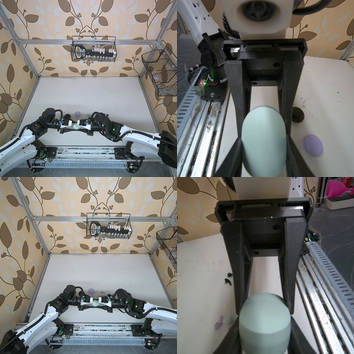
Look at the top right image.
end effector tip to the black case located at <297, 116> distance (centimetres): 23.9
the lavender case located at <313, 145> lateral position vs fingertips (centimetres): right by 13.2
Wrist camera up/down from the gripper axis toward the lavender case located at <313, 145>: down
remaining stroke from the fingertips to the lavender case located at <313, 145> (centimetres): 10.1
